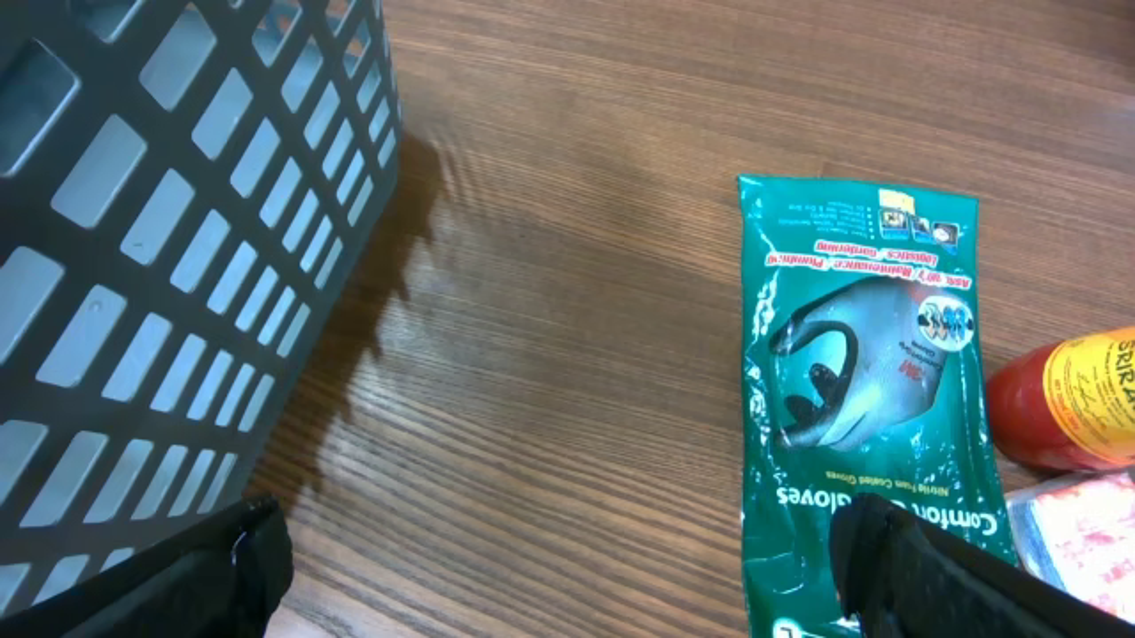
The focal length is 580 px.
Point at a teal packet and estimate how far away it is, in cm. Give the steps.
Position in the image: (864, 392)
Edges: (745, 407), (982, 403)
Span in pixels = sqrt((982 - 745)**2 + (407 - 403)**2) = 237 px
Physical span ~ 12.4 cm
Distance = focal length * physical span / span in pixels = 580 * 12.4 / 237 = 30.3 cm
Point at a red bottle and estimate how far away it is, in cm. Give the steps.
Position in the image: (1061, 392)
Edges: (1060, 344), (1060, 468)
Span in pixels = 468 - 344 = 124 px
Physical span ~ 6.1 cm
Distance = focal length * physical span / span in pixels = 580 * 6.1 / 124 = 28.5 cm
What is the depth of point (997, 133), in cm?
37.2
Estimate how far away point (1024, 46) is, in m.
0.397
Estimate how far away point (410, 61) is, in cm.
38.3
